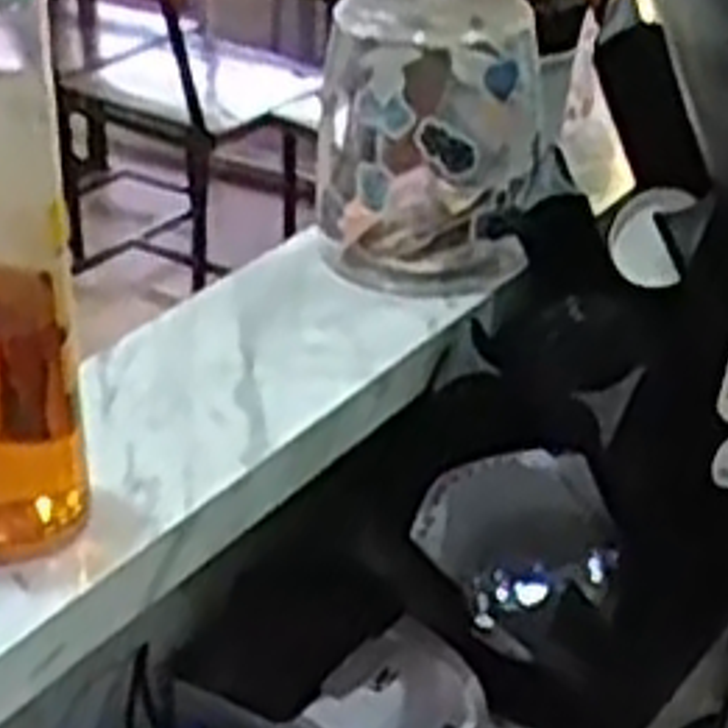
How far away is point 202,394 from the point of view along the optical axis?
0.793 metres

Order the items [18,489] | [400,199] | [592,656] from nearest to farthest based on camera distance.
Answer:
[18,489] → [592,656] → [400,199]

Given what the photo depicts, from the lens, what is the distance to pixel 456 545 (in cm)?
90.6

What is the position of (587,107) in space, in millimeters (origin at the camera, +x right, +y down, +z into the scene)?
(140, -161, 1051)

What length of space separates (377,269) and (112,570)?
0.286m

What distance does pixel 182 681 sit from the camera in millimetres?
890

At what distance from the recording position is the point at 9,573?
0.667m

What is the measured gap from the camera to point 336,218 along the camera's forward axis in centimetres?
90.6

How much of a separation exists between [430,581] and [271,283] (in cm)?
18.1

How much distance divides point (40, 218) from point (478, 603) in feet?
1.178

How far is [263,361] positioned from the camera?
32.35 inches

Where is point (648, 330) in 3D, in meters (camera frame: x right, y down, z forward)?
(0.149, -0.017, 0.876)

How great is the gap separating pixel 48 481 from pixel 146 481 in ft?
0.208

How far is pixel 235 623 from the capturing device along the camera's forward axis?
2.844ft

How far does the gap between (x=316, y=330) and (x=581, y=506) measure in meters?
0.179

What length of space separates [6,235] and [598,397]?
297 millimetres

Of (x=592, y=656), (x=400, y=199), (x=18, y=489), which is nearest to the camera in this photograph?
(x=18, y=489)

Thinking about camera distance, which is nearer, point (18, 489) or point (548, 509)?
point (18, 489)

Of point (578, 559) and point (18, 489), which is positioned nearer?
point (18, 489)

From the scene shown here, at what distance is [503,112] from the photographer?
2.916ft

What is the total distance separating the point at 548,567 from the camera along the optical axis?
2.981 feet

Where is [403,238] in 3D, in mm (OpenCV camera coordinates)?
(21, -68, 903)
